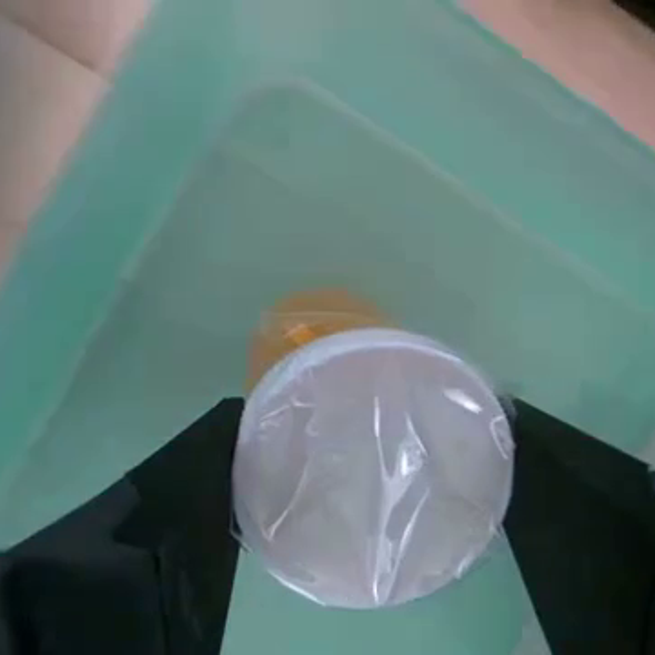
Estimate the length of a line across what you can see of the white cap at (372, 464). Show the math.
Physical size ≈ 4.3 cm
Edge pixels: (372, 330), (372, 606)
Size in pixels = 606 - 330 = 276 px
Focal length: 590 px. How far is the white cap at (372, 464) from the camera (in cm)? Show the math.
Distance = focal length · physical size / size in pixels = 590 · 4.3 / 276 = 9.2 cm
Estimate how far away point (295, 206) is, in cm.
16.5
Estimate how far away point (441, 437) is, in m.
0.090
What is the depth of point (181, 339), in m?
0.167
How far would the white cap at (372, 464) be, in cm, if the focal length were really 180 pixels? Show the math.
Distance = focal length · physical size / size in pixels = 180 · 4.3 / 276 = 2.8 cm
